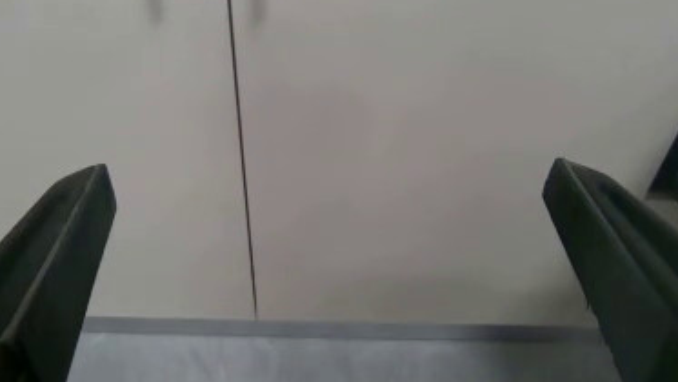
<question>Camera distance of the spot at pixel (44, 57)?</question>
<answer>Somewhere near 48.5 centimetres.</answer>
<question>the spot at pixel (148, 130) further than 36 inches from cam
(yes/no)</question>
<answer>No</answer>
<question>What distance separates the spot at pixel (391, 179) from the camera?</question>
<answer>The spot at pixel (391, 179) sits about 60.1 centimetres away.</answer>
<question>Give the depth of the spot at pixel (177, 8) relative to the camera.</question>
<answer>It's 46.4 centimetres away.</answer>
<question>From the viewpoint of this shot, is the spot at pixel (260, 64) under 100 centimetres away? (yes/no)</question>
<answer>Yes</answer>
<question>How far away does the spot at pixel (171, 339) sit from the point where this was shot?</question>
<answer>Close to 88.1 centimetres.</answer>
